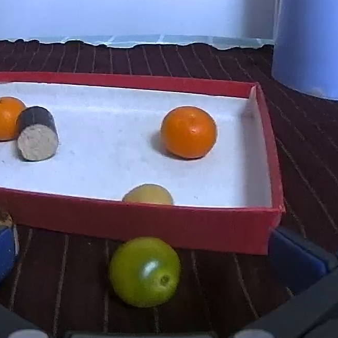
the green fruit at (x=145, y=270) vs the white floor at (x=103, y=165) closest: green fruit
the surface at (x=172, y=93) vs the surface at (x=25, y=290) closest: surface at (x=25, y=290)
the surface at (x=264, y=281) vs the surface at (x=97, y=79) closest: surface at (x=264, y=281)
